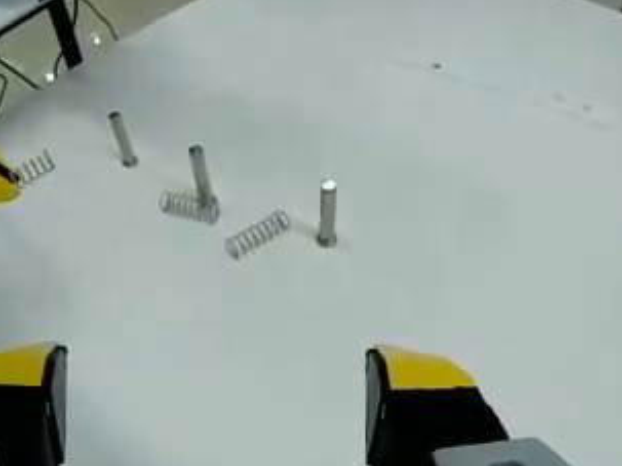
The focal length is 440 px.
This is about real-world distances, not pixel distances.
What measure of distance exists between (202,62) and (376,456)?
1.830 ft

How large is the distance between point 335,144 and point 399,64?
0.643 feet

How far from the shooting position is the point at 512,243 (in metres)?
0.335

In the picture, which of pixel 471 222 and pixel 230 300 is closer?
pixel 230 300

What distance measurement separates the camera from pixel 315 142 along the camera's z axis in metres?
0.420

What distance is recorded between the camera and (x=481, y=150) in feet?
1.354

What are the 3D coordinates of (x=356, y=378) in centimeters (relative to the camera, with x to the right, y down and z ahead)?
(3.2, 9.2, 26.4)

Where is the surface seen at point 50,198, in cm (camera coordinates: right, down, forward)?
(-25.0, -2.8, 36.5)

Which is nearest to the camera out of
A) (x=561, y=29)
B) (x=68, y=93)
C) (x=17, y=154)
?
(x=17, y=154)

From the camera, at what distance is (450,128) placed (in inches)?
17.19

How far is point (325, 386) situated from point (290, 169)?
20.7 centimetres

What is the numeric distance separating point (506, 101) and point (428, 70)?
0.365 ft

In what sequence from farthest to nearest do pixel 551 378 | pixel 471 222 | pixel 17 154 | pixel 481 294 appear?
pixel 17 154, pixel 471 222, pixel 481 294, pixel 551 378

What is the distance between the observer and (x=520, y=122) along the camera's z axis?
448 millimetres

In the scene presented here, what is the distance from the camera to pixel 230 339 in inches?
11.05

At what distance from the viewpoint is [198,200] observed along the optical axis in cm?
36.4

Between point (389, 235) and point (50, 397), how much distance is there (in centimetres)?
29.1

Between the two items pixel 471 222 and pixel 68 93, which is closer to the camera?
pixel 471 222

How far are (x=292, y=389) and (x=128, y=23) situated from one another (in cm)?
315.4

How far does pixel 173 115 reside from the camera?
458 millimetres

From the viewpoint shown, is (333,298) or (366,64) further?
(366,64)

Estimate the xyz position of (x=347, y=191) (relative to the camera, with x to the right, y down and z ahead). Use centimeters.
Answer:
(3.2, -3.5, 37.5)

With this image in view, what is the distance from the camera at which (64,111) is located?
1.548 feet
